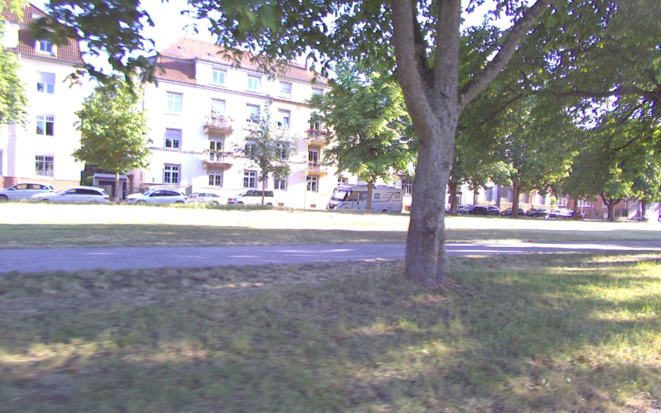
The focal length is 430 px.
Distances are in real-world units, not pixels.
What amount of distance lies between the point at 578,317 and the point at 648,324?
2.77 feet

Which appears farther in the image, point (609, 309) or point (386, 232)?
point (386, 232)

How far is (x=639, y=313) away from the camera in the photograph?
6.01 m

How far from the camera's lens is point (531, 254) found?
1096 cm

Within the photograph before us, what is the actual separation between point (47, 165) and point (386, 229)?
104 ft

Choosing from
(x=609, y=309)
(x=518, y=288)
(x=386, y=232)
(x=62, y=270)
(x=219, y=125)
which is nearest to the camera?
(x=62, y=270)

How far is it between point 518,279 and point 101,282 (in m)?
6.29

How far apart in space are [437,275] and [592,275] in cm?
384

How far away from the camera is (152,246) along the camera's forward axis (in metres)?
8.31

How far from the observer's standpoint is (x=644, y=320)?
18.7 ft

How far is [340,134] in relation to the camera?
35.4 metres

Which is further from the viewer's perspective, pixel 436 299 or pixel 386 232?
pixel 386 232

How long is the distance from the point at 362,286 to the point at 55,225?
398 inches

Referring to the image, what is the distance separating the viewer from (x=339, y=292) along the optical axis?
18.6 ft

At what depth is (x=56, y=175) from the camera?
35378 millimetres

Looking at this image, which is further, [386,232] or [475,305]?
[386,232]

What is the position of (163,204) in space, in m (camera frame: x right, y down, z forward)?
(-10.87, -0.10, 27.52)

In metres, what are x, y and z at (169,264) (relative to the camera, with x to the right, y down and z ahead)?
(-2.48, 0.85, 6.48)

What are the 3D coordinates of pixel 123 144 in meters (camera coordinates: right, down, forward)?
(-12.55, -3.61, 25.51)

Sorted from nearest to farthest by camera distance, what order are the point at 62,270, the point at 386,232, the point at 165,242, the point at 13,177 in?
the point at 62,270 → the point at 165,242 → the point at 386,232 → the point at 13,177

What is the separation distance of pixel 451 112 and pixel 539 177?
4343cm

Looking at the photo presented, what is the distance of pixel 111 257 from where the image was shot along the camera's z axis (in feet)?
21.8

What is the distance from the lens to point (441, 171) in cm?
626
